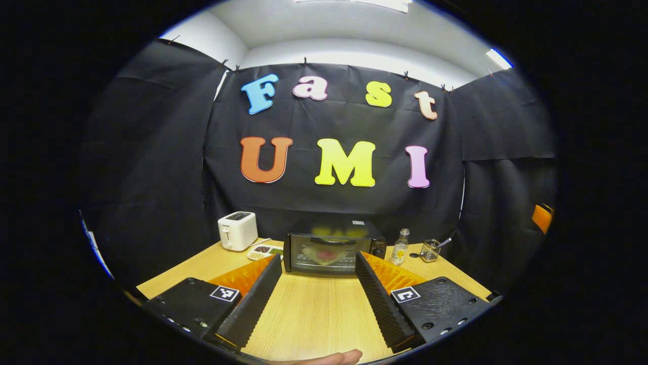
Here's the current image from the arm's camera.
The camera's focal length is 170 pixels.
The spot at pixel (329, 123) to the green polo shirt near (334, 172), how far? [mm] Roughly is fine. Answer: Not in the image.
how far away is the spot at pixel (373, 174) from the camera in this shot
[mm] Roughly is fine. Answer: Roughly 871 millimeters.
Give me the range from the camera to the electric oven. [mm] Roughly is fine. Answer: Roughly 483 millimeters.
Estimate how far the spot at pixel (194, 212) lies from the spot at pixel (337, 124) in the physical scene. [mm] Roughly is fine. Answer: Roughly 1011 millimeters.
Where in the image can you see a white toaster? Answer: (237, 230)
